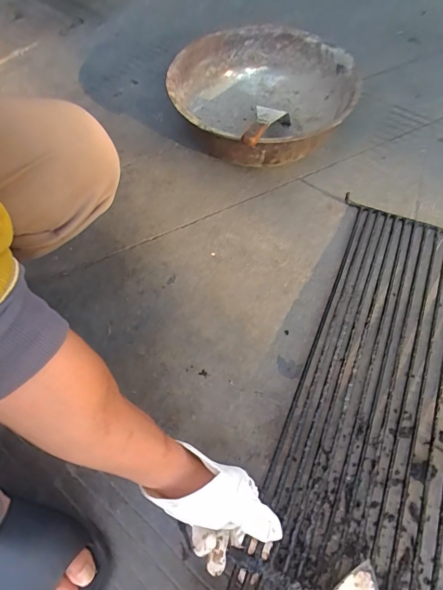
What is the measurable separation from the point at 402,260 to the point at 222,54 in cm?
61.2

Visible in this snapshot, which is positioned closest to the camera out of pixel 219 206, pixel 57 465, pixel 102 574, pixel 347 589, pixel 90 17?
pixel 347 589

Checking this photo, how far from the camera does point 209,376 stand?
53.1 cm

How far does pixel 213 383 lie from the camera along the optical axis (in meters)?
0.527

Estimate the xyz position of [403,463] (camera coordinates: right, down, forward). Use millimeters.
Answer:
(240, 222, 463)

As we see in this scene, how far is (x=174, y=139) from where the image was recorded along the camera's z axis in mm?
815

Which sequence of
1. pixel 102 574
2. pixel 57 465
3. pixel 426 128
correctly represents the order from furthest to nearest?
pixel 426 128, pixel 57 465, pixel 102 574

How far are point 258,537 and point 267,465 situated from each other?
0.293ft

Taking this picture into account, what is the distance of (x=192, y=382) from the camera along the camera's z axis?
52.8 cm

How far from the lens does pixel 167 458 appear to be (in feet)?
1.158

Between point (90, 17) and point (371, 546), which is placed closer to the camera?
point (371, 546)

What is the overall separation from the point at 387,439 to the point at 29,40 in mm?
1350

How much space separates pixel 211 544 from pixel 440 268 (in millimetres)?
538

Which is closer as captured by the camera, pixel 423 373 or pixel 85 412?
pixel 85 412

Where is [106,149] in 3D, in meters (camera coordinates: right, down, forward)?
(-0.123, -0.155, 0.374)

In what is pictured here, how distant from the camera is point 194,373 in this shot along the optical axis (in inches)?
21.04

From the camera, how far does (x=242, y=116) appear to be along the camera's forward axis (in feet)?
2.522

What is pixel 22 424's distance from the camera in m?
0.280

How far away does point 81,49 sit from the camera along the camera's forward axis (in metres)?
1.007

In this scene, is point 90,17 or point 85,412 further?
point 90,17

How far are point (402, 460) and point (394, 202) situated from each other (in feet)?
1.494

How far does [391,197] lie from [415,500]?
20.39 inches

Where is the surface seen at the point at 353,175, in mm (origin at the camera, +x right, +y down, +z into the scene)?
(274, -248, 728)
